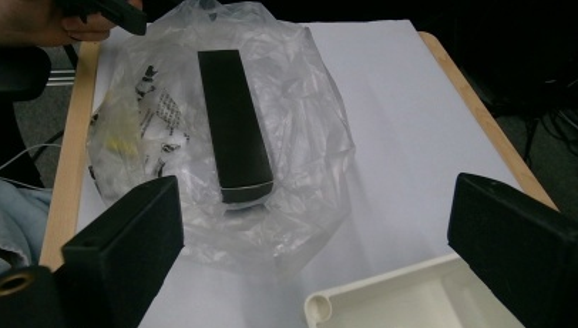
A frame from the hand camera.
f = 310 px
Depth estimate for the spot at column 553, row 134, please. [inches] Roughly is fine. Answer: 57 in
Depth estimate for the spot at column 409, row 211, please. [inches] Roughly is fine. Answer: 14 in
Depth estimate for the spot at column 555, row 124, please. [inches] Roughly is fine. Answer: 59 in
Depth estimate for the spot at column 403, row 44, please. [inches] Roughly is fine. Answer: 20 in
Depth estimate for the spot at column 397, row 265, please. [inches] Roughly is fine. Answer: 12 in
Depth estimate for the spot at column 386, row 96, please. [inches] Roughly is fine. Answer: 18 in
